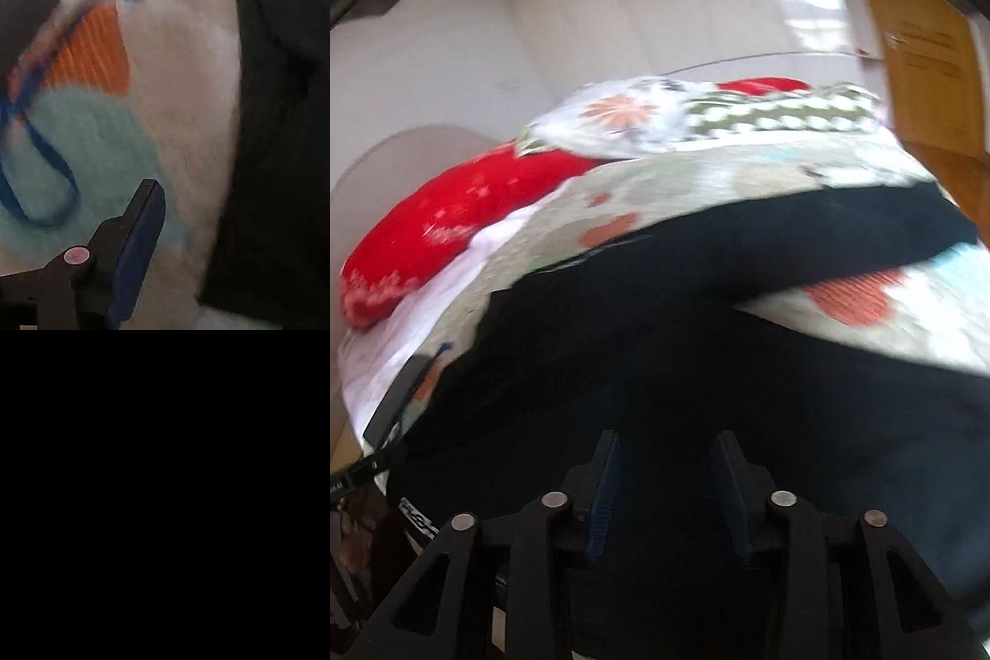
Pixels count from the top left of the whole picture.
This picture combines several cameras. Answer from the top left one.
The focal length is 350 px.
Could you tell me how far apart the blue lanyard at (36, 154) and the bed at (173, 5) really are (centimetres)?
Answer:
13.7 centimetres.
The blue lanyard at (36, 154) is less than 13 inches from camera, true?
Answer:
Yes.
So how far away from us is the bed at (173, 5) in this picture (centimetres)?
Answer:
22.0 centimetres.
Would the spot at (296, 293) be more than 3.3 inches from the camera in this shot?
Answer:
Yes.
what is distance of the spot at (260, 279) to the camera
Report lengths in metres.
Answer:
0.138 metres.
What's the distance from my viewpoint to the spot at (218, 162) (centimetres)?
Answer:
16.9 centimetres.
